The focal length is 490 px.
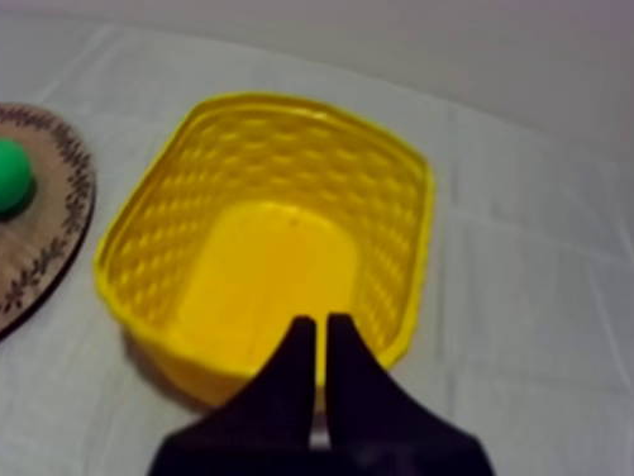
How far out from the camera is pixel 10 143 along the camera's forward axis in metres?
0.353

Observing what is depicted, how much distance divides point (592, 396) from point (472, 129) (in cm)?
34.4

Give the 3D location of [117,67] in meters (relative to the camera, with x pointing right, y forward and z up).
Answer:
(-0.239, 0.527, 0.202)

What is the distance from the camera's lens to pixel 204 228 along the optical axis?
38.7cm

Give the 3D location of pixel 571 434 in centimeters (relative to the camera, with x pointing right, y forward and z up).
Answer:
(20.6, 34.0, -16.2)

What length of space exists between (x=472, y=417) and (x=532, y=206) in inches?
10.35

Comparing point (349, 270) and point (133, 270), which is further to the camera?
point (349, 270)

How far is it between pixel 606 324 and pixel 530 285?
94 mm

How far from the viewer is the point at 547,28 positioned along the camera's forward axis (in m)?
0.520

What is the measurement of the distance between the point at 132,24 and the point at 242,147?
0.356 metres

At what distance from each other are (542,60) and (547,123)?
93mm

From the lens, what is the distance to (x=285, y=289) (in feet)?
1.243

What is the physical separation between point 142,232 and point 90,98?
27.4 cm

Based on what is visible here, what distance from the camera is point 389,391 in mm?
88

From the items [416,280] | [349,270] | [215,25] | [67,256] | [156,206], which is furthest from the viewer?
[215,25]

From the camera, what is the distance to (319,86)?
22.14 inches

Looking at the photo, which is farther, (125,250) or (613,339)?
(613,339)

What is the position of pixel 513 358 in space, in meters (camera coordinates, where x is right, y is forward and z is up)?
(0.162, 0.377, -0.101)

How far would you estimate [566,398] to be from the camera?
0.360 metres

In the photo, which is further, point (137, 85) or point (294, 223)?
point (137, 85)

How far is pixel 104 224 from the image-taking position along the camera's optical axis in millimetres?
386

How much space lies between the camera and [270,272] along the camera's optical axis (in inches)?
15.19

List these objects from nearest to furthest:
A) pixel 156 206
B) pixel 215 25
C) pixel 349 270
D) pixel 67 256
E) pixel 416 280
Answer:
pixel 416 280 < pixel 156 206 < pixel 67 256 < pixel 349 270 < pixel 215 25
